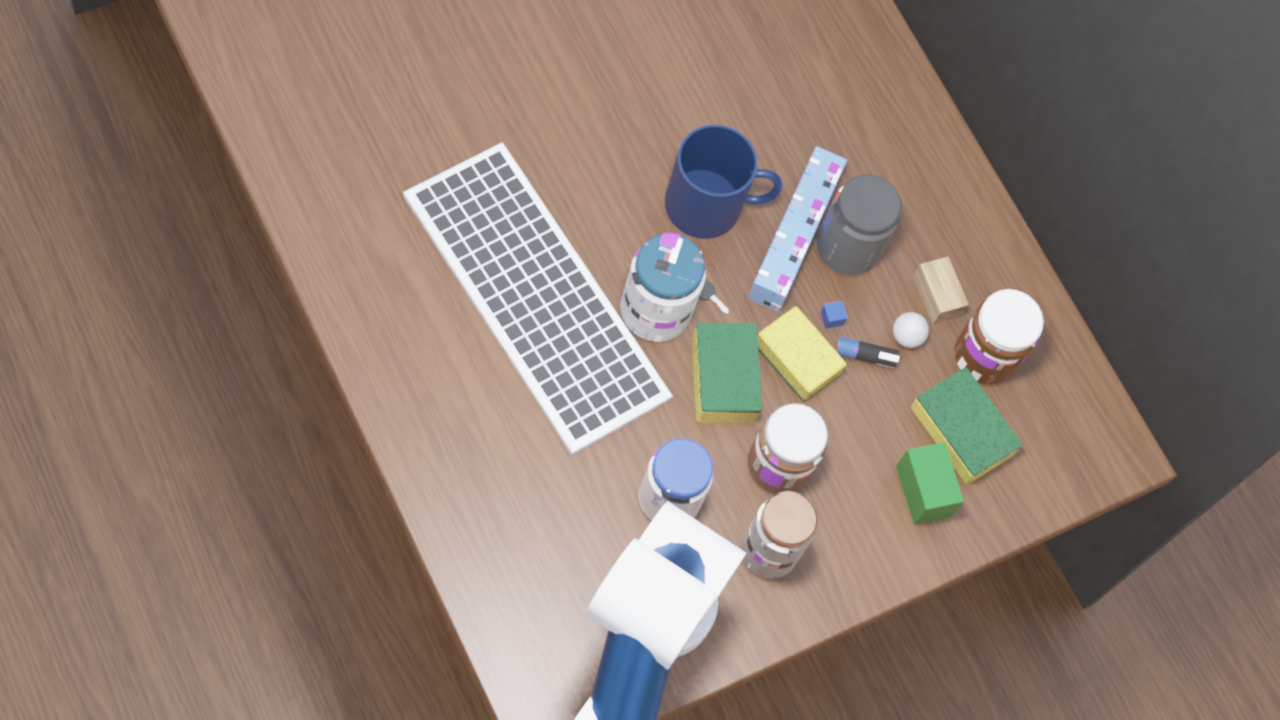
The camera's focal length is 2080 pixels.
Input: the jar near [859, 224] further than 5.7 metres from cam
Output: no
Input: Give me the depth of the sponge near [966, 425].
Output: about 2.29 metres
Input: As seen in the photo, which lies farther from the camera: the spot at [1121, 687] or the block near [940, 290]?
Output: the spot at [1121, 687]
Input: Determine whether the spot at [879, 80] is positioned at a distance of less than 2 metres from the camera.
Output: no
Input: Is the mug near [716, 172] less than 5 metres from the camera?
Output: yes
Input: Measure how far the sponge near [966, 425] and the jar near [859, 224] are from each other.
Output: about 0.25 metres
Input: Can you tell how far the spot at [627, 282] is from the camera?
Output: about 2.26 metres
